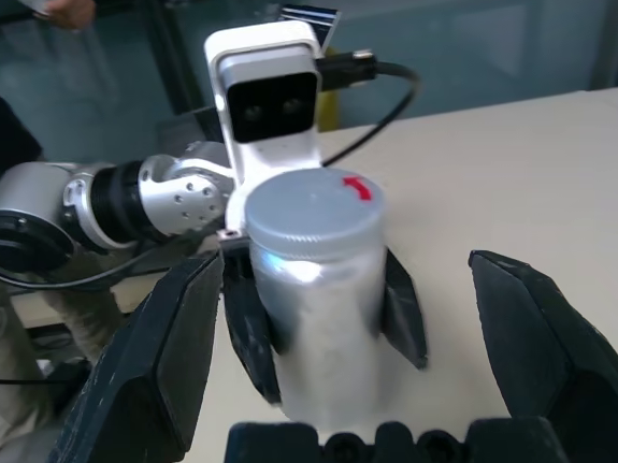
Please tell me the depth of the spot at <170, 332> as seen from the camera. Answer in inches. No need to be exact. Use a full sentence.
The spot at <170, 332> appears at a camera distance of 3 in.
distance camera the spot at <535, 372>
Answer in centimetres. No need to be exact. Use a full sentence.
The distance from the camera to the spot at <535, 372> is 9 cm.
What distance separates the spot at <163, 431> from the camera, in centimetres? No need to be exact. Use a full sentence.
The depth of the spot at <163, 431> is 9 cm.
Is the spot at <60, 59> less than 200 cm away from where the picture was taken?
yep
